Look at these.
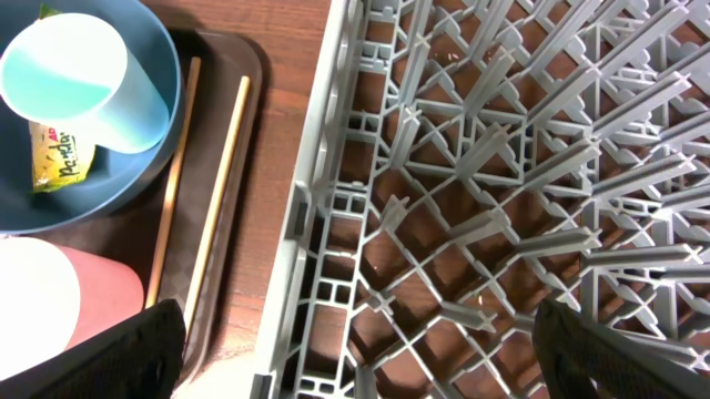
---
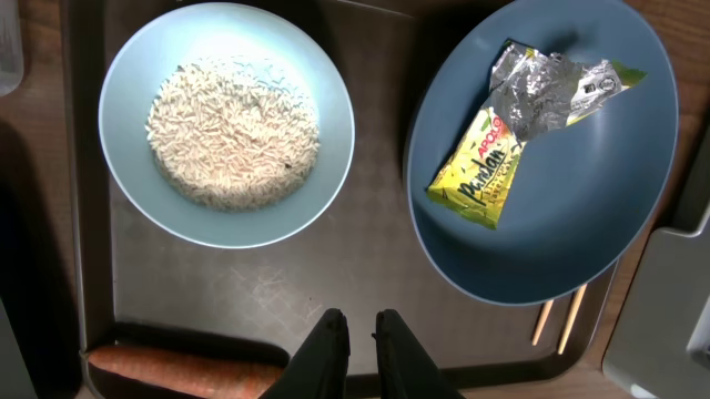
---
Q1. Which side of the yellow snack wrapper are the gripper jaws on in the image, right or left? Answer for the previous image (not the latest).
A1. right

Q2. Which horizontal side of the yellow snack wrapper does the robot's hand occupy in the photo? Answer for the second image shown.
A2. left

